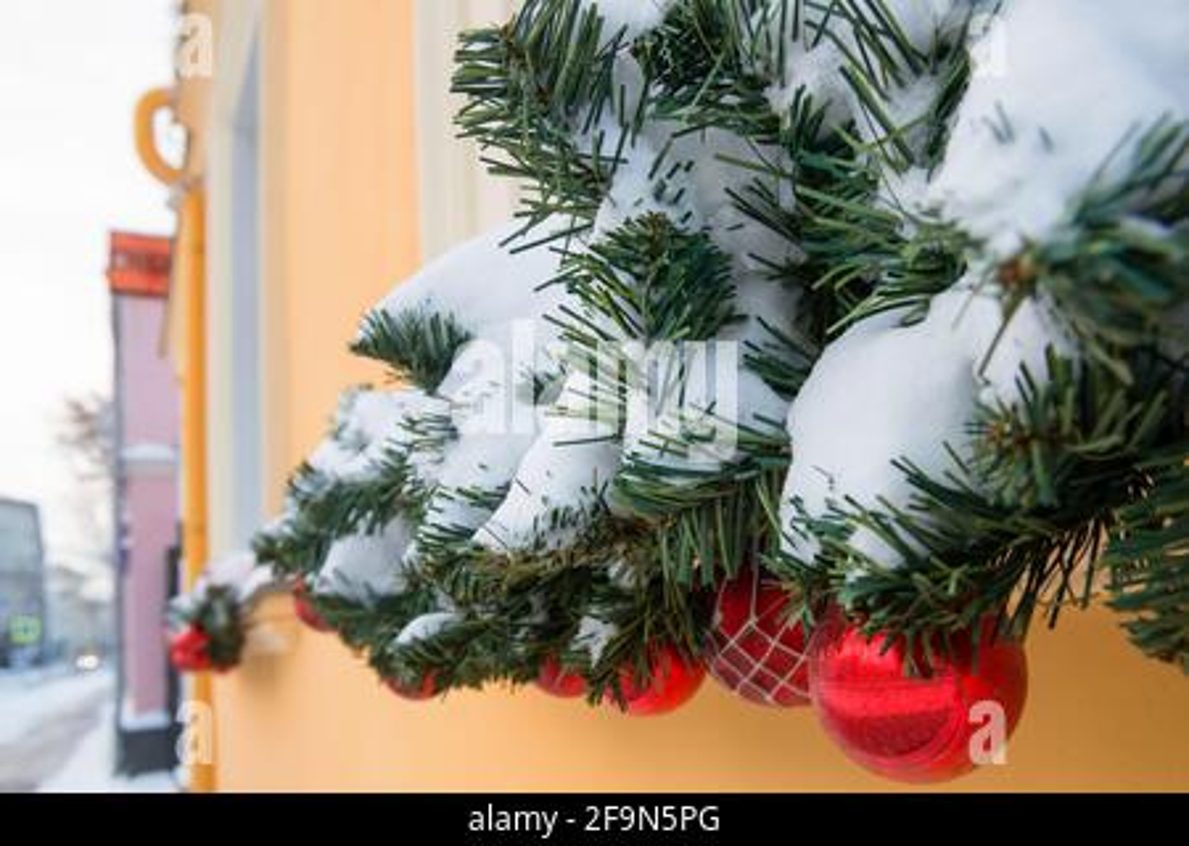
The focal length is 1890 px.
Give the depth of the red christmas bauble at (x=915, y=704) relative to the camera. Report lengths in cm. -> 71 cm
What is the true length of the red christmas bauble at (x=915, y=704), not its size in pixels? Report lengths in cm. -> 8 cm
